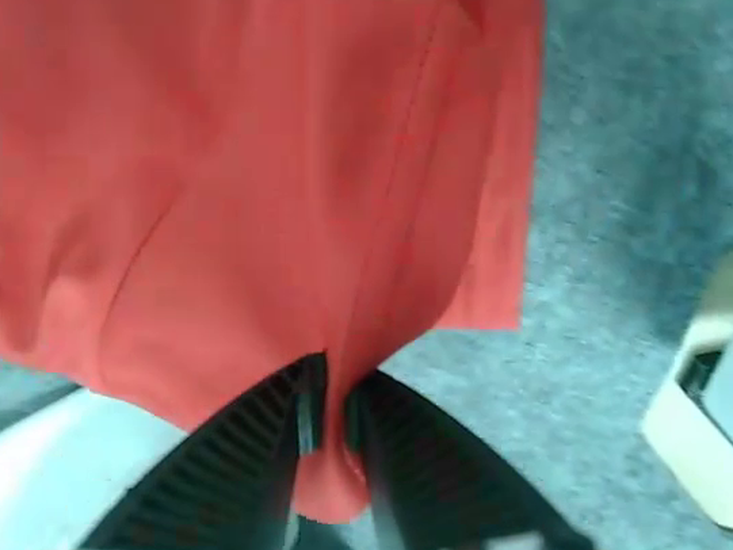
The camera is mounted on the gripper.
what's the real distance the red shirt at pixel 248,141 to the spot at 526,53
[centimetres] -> 8.4
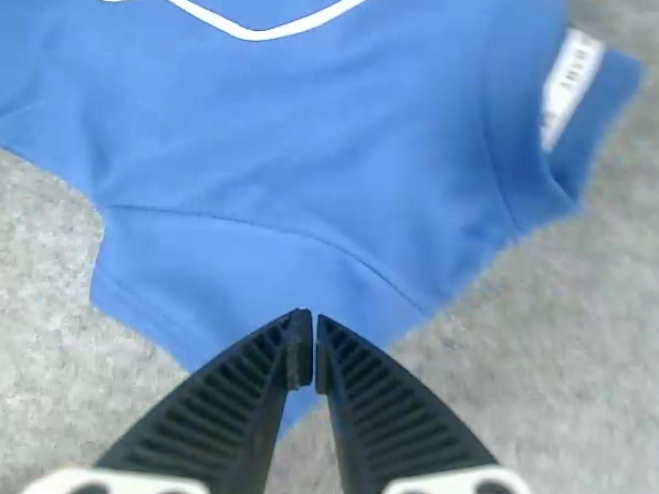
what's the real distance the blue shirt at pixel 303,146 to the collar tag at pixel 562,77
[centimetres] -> 10.1
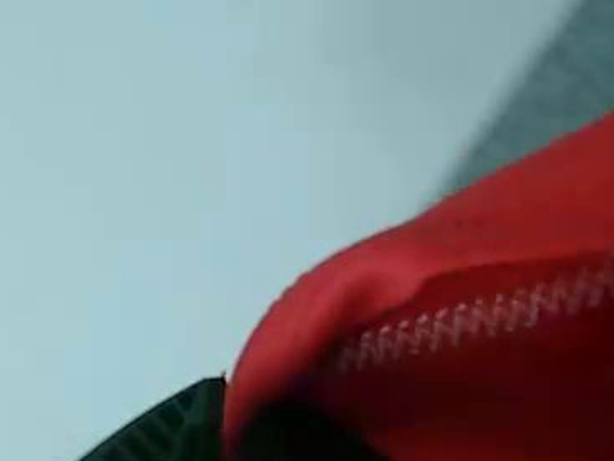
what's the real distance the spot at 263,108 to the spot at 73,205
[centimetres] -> 10.8
